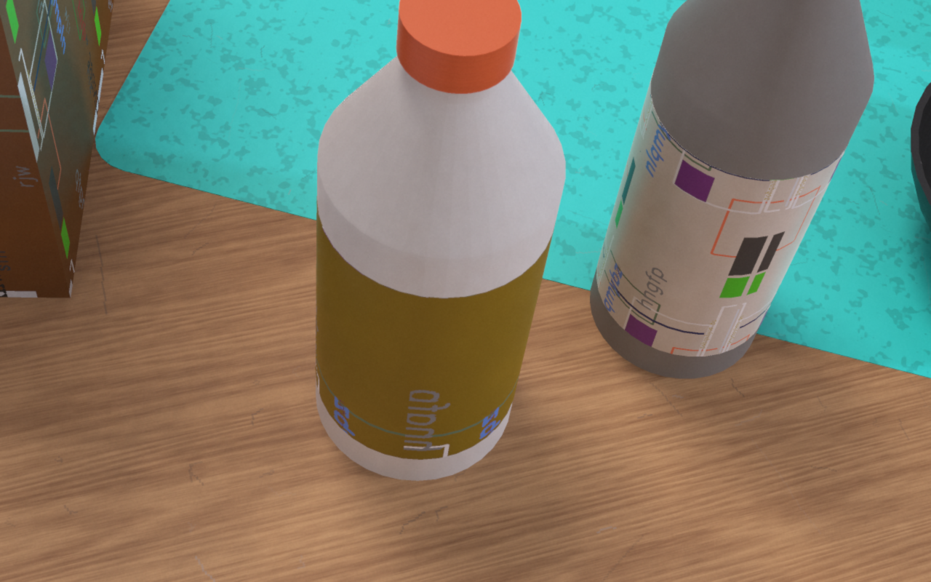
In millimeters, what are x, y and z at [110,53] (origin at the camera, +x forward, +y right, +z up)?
(556, -145, 97)

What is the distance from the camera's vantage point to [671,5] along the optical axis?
604 millimetres

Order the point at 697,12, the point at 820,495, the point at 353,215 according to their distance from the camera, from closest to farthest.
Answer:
1. the point at 353,215
2. the point at 697,12
3. the point at 820,495

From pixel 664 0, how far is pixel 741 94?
0.236 meters

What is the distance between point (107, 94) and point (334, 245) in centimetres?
20.9

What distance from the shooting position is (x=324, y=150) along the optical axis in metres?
0.369

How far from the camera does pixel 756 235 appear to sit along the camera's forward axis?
42.2 cm

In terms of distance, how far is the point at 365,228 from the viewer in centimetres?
35.7

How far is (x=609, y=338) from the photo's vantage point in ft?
1.618

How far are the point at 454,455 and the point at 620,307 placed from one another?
0.264 feet

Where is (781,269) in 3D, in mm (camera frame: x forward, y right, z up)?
(450, 105, 7)

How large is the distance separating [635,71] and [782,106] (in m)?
0.203

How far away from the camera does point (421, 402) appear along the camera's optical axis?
41.5 centimetres

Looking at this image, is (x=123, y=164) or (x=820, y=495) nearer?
(x=820, y=495)

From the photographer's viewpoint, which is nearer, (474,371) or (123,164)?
(474,371)

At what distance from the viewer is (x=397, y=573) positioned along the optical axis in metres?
0.437

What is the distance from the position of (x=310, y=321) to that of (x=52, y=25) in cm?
13.3

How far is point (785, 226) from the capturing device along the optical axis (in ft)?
1.388

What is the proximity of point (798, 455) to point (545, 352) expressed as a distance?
9.6 centimetres

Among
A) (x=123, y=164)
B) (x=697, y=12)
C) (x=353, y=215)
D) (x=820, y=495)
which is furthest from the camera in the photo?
(x=123, y=164)

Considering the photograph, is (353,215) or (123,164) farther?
(123,164)

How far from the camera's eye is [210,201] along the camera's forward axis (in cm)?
51.7

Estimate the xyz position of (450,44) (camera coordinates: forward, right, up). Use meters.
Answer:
(0.324, -0.004, 0.059)
